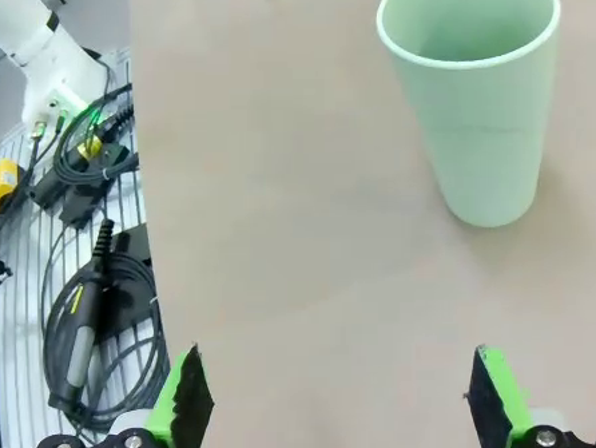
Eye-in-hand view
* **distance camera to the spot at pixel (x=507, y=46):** 25 cm
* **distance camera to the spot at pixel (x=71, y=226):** 70 cm
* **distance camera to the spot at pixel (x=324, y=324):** 32 cm
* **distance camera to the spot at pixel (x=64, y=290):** 61 cm
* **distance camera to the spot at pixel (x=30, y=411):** 57 cm
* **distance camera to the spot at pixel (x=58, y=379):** 51 cm
